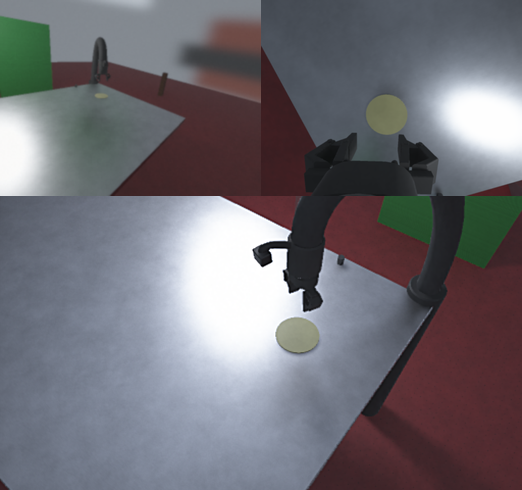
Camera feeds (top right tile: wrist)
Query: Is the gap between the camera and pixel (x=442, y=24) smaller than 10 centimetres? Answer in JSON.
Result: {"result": false}
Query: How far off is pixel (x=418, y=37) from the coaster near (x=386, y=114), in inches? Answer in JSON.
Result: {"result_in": 7}
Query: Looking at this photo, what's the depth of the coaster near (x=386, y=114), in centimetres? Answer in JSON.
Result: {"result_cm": 24}
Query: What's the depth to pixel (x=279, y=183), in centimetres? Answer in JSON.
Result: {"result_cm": 104}
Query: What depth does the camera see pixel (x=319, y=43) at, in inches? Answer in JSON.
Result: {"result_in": 9}
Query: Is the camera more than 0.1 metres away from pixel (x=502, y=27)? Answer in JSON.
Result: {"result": true}
